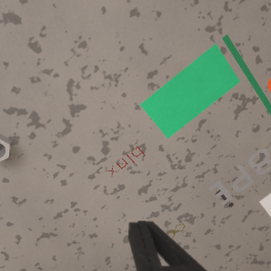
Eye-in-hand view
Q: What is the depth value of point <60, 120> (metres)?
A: Maybe 0.170 metres.
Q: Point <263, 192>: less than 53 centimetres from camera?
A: yes
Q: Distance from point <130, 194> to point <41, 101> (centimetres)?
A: I'd say 6.2 centimetres.
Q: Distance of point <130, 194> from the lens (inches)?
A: I'd estimate 7.9 inches.
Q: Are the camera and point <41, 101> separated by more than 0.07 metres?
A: yes
